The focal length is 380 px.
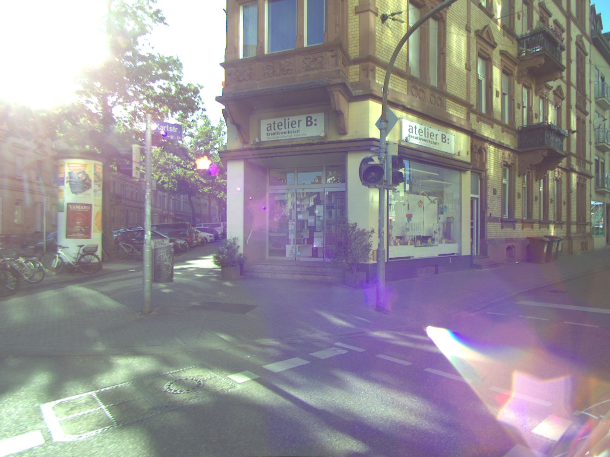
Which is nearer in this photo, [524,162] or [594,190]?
[524,162]

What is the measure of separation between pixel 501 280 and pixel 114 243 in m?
17.2

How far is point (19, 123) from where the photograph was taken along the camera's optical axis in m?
16.2

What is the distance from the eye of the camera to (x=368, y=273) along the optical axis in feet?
30.6

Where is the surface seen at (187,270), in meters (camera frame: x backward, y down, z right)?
(-12.15, 1.30, -3.84)

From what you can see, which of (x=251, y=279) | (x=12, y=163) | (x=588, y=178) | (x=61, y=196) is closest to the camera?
(x=251, y=279)

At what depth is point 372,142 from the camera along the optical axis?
30.0 feet

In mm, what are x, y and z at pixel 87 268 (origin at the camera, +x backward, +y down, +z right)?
(-12444, 1304, -7322)

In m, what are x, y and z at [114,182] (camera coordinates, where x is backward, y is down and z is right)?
(-53.11, -6.27, -27.39)

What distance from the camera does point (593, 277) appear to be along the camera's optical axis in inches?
514

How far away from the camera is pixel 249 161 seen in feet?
35.0

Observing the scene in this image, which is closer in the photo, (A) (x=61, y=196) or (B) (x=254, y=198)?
(B) (x=254, y=198)

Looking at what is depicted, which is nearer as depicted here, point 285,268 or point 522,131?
point 285,268

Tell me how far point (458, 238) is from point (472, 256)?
0.90m

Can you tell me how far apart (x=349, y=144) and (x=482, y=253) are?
7727mm

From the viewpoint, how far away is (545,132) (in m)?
15.7

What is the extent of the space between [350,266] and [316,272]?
913mm

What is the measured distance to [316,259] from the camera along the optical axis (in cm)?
1113

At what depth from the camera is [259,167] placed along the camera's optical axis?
36.8 feet

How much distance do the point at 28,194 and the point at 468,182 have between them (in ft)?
119

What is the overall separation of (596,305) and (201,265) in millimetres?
11017

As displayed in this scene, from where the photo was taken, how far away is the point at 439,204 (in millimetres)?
13394

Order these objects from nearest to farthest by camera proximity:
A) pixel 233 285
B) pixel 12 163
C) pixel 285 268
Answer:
1. pixel 233 285
2. pixel 285 268
3. pixel 12 163
